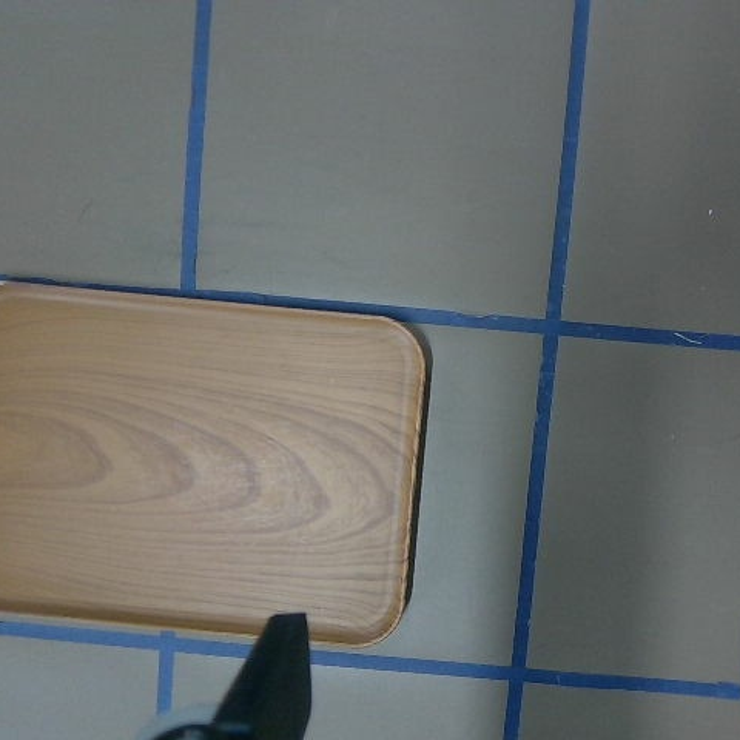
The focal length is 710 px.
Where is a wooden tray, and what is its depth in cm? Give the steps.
Location: (190, 463)
Endpoints: (170, 627), (201, 301)
Span in the image = √((201 - 170)² + (627 - 301)²) = 327 px
True span ≈ 22.5 cm
Depth = focal length × true span / span in the image = 710 × 22.5 / 327 = 48.9 cm
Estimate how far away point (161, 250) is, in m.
0.477
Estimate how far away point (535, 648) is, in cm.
49.4
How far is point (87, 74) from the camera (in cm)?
46.8
